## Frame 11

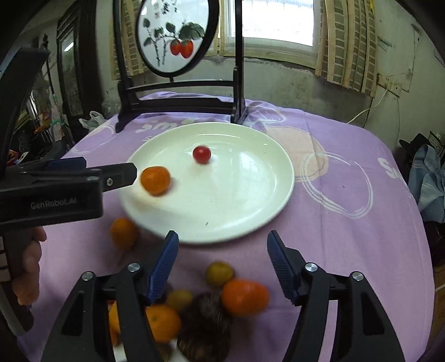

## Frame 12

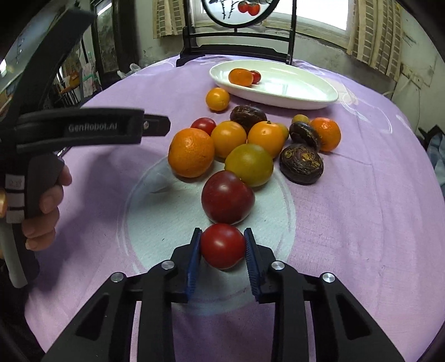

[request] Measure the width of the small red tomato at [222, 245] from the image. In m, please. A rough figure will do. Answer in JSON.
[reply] {"result_m": 0.03}
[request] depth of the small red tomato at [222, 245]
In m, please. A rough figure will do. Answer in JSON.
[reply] {"result_m": 0.10}
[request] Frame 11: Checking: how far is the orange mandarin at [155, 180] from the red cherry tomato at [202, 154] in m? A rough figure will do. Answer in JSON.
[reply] {"result_m": 0.09}
